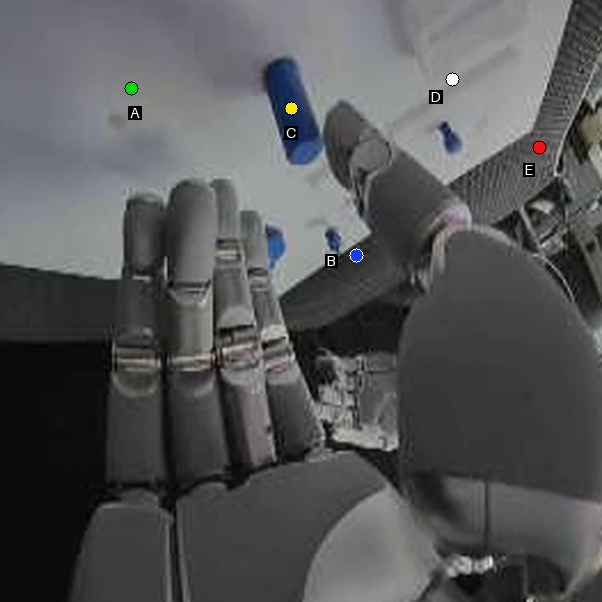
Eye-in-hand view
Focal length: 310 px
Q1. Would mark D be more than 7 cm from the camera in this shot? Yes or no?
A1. yes

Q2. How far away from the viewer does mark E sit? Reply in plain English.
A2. Close to 32.6 cm.

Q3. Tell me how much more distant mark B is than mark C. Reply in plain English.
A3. 31.2 cm more distance.

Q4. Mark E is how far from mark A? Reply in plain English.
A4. Close to 47.1 cm.

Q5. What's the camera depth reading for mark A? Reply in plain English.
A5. Estimated at 10.3 cm.

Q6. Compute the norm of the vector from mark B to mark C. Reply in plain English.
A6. Estimated: 32.3 cm.

